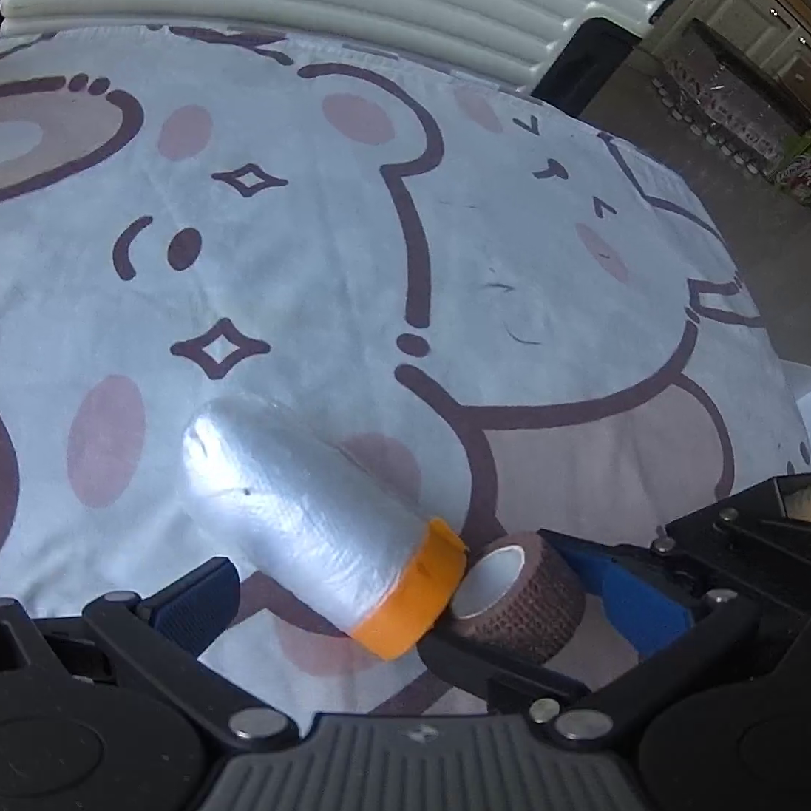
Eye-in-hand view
If the brown bandage roll at x=523, y=604 were spun around to face directly away from the plastic-wrapped roll at x=288, y=503, which side of the picture would it be facing, right or left?
right
Which direction of camera yaw, right or left, would bring the bear-print cloth at x=91, y=233 closer to the middle of the image?
left
To slide the plastic-wrapped roll at x=288, y=503 away from the brown bandage roll at x=523, y=604, which way do I push it, left or right, from the camera's view?
left
